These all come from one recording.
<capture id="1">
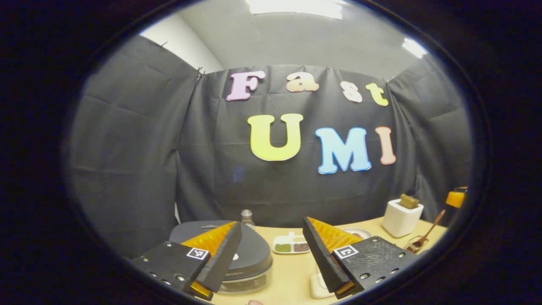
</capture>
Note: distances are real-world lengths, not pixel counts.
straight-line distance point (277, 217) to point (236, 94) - 105.7 centimetres.
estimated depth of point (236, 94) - 96.3 centimetres.
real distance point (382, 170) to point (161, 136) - 159.5 centimetres.
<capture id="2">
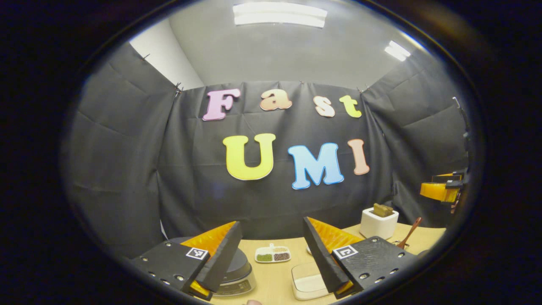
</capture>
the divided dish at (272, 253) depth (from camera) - 50.7 centimetres.
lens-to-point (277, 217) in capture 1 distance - 75.8 centimetres.
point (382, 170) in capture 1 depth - 74.6 centimetres.
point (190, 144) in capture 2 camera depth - 88.7 centimetres.
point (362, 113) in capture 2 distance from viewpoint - 107.0 centimetres.
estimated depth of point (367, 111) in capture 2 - 103.7 centimetres.
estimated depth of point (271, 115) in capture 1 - 89.5 centimetres.
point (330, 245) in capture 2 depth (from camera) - 8.1 centimetres.
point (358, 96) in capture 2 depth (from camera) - 112.2 centimetres.
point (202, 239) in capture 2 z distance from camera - 9.1 centimetres.
